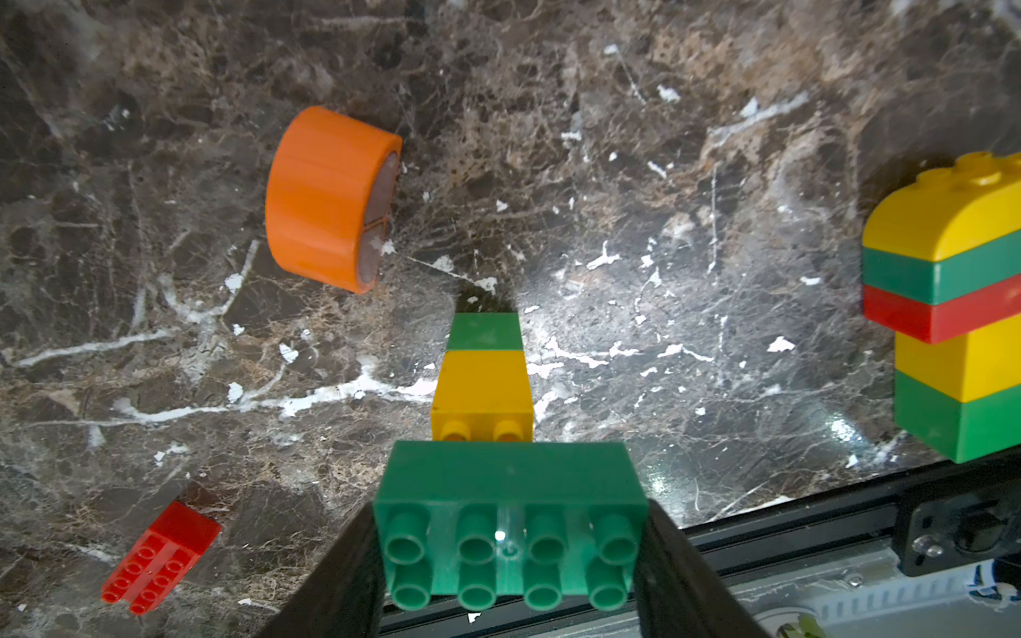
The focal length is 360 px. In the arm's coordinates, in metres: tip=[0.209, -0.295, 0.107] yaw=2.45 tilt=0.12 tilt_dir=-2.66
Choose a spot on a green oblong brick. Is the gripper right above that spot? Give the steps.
Green oblong brick: pixel (480, 330)
Going straight down, the gripper lands at: (506, 522)
Gap right in the image: about -0.007 m
Gap up in the image: about 0.021 m
Image right, in the arm's axes = (cos(yaw), sin(yaw)) = (cos(2.45), sin(2.45)) = (-0.770, 0.638)
Image up, in the arm's axes = (-sin(yaw), cos(yaw)) = (-0.638, -0.770)
Move = gap right * image right + gap up * image up = -0.007 * (-0.770, 0.638) + 0.021 * (-0.638, -0.770) = (-0.008, -0.021) m
New position = tip + move = (0.209, -0.295) + (-0.008, -0.021) = (0.201, -0.316) m
Length of the move = sqrt((-0.008)^2 + (-0.021)^2) = 0.022 m
Lined up (within 0.02 m)? 0.022 >= 0.02, so no
